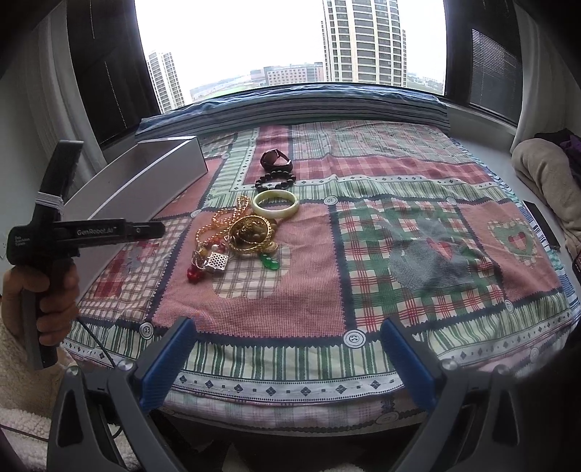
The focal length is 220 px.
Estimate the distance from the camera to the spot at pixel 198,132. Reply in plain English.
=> 67cm, roughly.
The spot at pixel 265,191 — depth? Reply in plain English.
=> Its depth is about 38cm.
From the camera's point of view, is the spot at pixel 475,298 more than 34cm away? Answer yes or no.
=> no
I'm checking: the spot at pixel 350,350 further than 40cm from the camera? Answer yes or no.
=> no
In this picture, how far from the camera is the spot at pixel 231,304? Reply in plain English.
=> Close to 25cm.
